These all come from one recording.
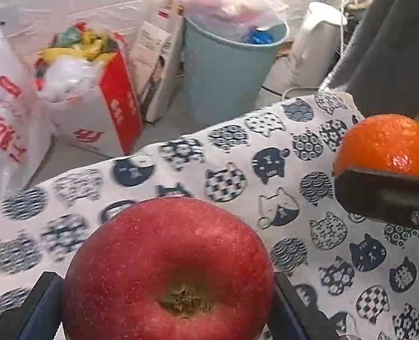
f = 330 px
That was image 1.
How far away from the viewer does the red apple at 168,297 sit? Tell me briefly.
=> Somewhere near 3.3 inches.
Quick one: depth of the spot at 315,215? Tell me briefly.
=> About 12.7 inches from the camera.
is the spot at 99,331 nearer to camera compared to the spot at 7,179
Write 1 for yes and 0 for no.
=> 1
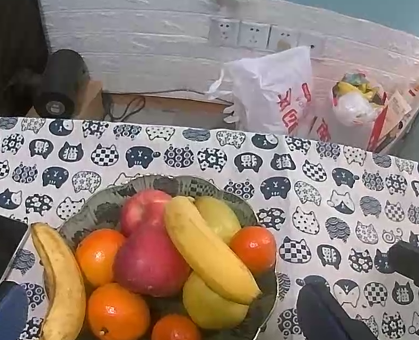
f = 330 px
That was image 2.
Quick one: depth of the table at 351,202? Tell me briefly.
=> Around 17.7 inches.
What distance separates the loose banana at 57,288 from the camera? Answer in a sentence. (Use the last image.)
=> The loose banana at 57,288 sits about 10.6 inches away.
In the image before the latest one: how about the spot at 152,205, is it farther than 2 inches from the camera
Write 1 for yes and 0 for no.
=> 1
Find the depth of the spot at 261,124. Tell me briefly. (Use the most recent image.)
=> Maybe 34.2 inches.
